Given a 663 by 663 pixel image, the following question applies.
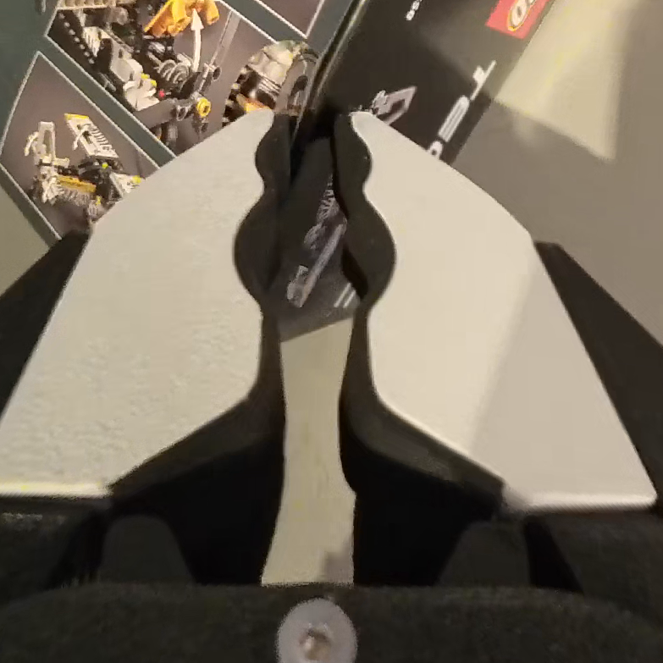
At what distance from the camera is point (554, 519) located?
6.9cm

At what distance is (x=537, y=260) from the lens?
0.093 m

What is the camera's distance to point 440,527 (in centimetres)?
7.8

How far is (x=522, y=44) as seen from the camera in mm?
178

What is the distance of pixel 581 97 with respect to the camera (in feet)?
0.594

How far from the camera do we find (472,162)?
204 millimetres

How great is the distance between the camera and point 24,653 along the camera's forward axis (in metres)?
0.056
